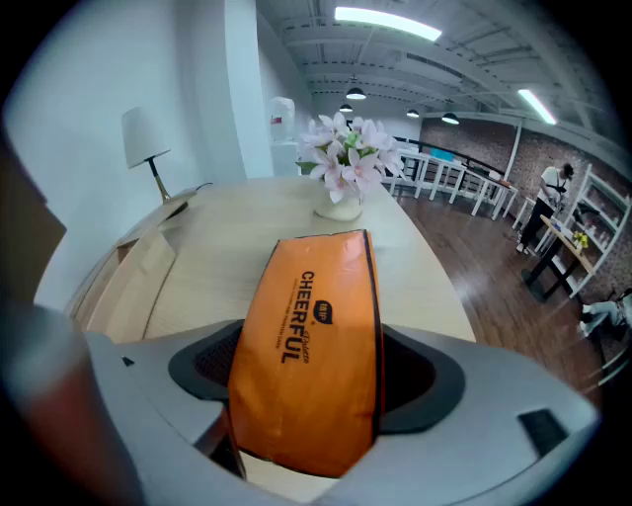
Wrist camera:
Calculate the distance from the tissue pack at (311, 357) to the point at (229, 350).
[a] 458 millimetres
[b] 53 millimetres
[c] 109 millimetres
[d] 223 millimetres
[b] 53 millimetres
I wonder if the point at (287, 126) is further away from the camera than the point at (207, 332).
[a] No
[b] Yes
[b] Yes
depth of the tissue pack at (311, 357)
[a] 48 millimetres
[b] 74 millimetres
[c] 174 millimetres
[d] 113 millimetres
[b] 74 millimetres
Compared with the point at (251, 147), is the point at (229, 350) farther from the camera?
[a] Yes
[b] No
[b] No
